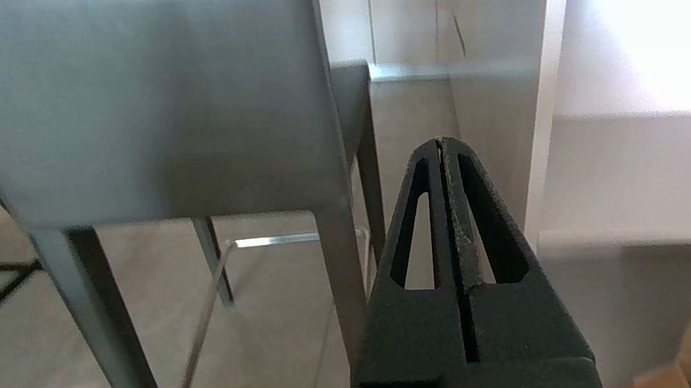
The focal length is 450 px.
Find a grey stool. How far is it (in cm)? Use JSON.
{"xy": [154, 102], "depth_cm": 44.0}
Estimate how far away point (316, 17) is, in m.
0.411
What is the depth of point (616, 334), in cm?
82.9
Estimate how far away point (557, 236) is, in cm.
54.3
